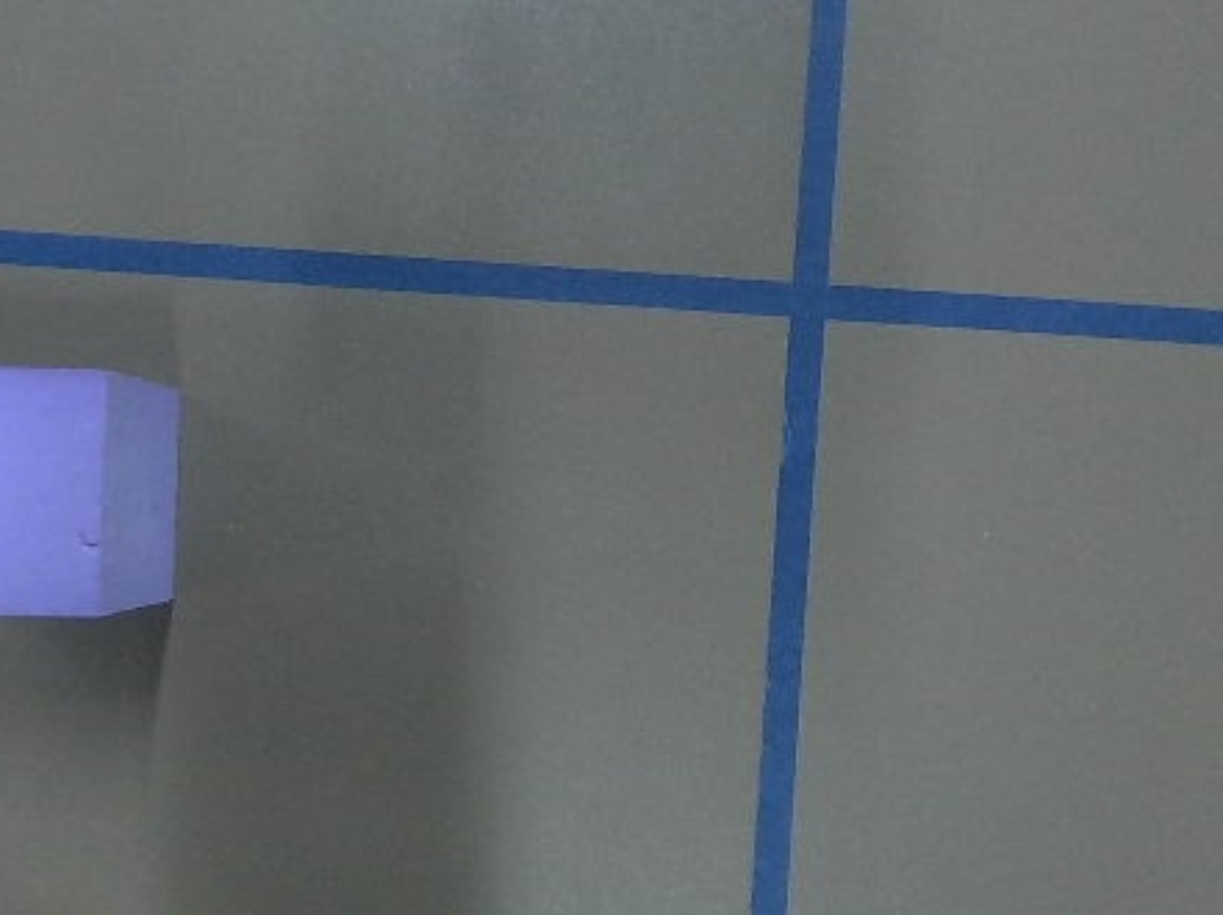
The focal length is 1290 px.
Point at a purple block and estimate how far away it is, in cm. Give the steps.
Position in the image: (15, 483)
Edges: (11, 613), (19, 369)
Apparent span = sqrt((19 - 11)^2 + (613 - 369)^2) = 244 px
Physical span: about 5.9 cm
Distance from the camera = focal length * physical span / apparent span = 1290 * 5.9 / 244 = 31.2 cm
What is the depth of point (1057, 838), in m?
0.356
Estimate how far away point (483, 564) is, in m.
0.365
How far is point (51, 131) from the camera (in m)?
0.378
